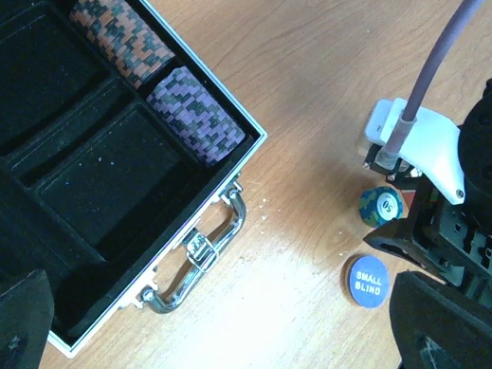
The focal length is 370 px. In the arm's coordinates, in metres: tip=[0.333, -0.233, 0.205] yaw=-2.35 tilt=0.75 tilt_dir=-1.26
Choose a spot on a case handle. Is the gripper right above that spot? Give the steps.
Case handle: pixel (204, 252)
Going straight down, the gripper lands at: (124, 261)
Error right in the image ~ 0.059 m
Error up in the image ~ 0.005 m
Image right, in the arm's axes = (cos(yaw), sin(yaw)) = (cos(-2.35), sin(-2.35)) = (-0.703, -0.711)
Image up, in the arm's axes = (-sin(yaw), cos(yaw)) = (0.711, -0.703)
Move = error right * image right + error up * image up = 0.059 * (-0.703, -0.711) + 0.005 * (0.711, -0.703) = (-0.038, -0.045) m
New position = tip + move = (0.333, -0.233) + (-0.038, -0.045) = (0.295, -0.278) m
Distance to move = sqrt((-0.038)**2 + (-0.045)**2) = 0.059 m
Lined up (within 0.02 m)? 0.059 >= 0.02, so no
